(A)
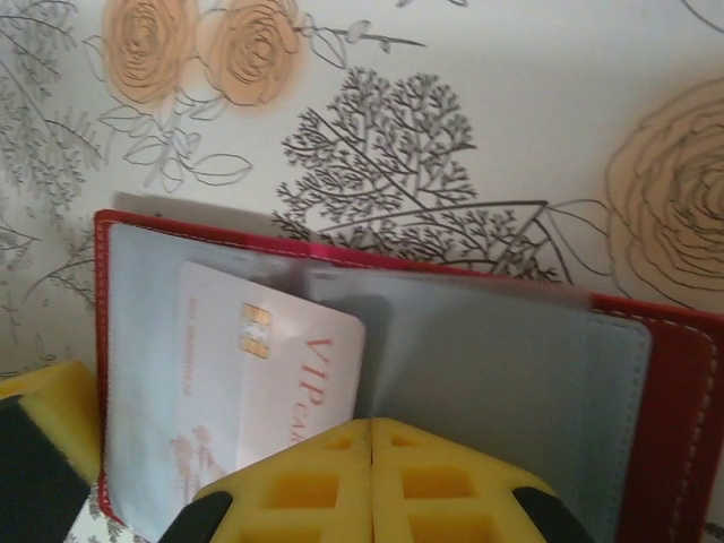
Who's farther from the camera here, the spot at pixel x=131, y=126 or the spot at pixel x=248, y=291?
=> spot at pixel x=131, y=126
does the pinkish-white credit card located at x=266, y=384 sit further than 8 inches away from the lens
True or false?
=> false
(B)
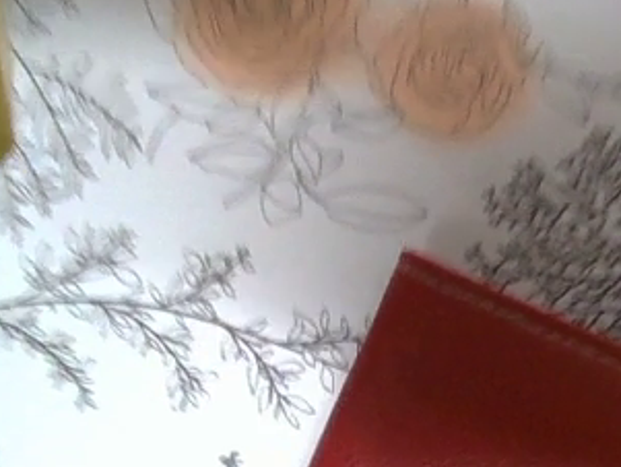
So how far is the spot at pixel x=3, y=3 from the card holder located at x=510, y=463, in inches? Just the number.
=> 5.7
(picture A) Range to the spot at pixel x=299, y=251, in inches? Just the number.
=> 4.2
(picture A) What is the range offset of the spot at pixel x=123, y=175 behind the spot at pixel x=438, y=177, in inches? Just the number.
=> 1.8
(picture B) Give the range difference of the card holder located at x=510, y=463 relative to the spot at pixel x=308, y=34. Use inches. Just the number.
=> -1.2
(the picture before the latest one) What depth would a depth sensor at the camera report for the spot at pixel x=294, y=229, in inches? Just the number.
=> 4.3
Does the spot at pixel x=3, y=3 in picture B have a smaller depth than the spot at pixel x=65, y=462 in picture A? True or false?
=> false
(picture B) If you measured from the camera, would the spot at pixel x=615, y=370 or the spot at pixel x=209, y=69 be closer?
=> spot at pixel x=615, y=370
